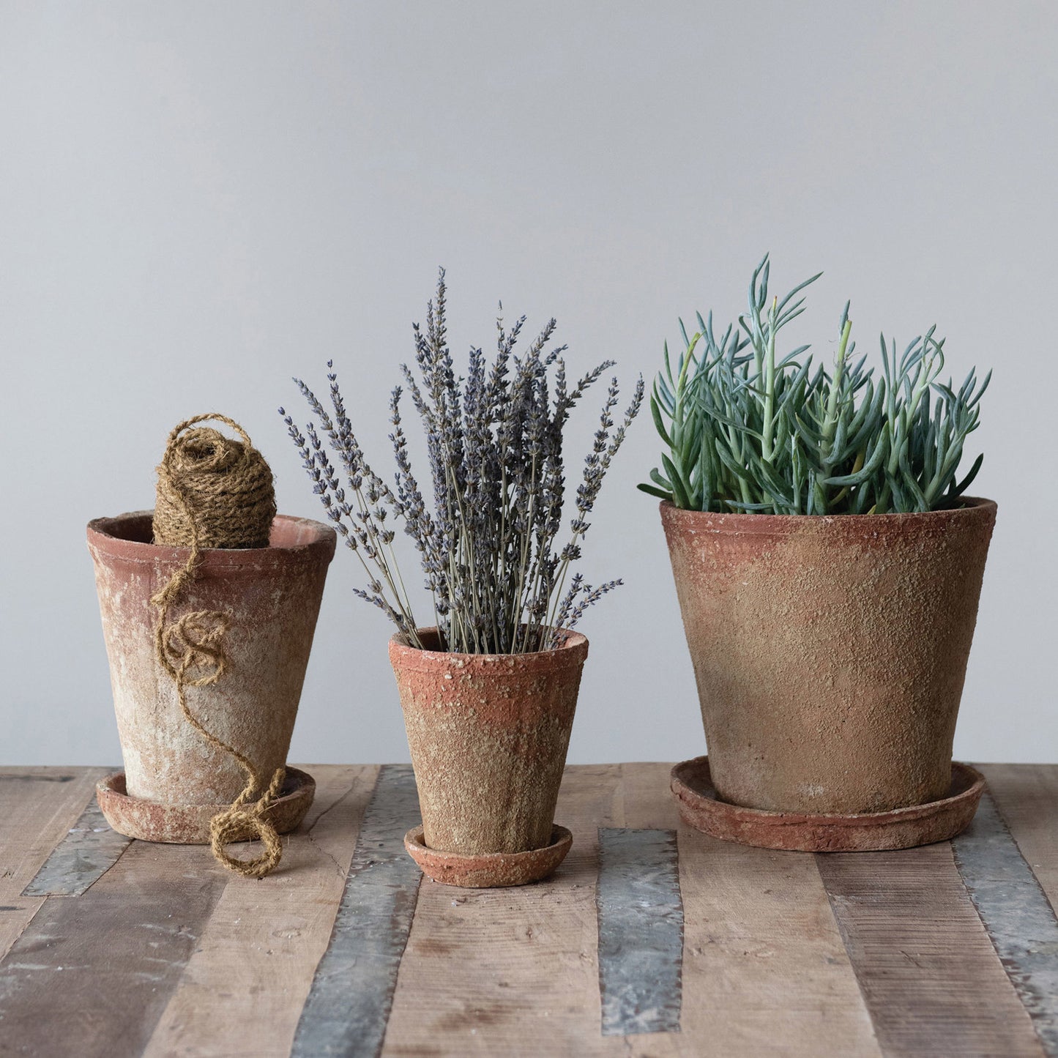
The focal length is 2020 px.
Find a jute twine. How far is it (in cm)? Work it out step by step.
Pixel: (192, 640)
Endpoints: (199, 415), (237, 872)
Apparent size = √((237 - 199)² + (872 - 415)²) = 459 px
Real size ≈ 27.3 cm
Depth = focal length · real size / apparent size = 2020 · 27.3 / 459 = 120.1 cm
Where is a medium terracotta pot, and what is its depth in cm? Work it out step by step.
Pixel: (829, 649)
Endpoints: (826, 812), (832, 516)
Apparent size = √((832 - 826)² + (812 - 516)²) = 296 px
Real size ≈ 17.5 cm
Depth = focal length · real size / apparent size = 2020 · 17.5 / 296 = 119.4 cm
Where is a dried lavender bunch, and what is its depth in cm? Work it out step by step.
Pixel: (473, 487)
Endpoints: (441, 272), (501, 653)
Apparent size = √((501 - 441)² + (653 - 272)²) = 386 px
Real size ≈ 22.3 cm
Depth = focal length · real size / apparent size = 2020 · 22.3 / 386 = 116.7 cm
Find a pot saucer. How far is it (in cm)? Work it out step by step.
Pixel: (825, 826)
Endpoints: (679, 813), (969, 820)
Apparent size = √((969 - 679)² + (820 - 813)²) = 290 px
Real size ≈ 17.4 cm
Depth = focal length · real size / apparent size = 2020 · 17.4 / 290 = 121.2 cm
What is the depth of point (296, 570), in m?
1.21
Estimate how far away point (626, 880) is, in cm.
116.8
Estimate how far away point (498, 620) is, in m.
1.18
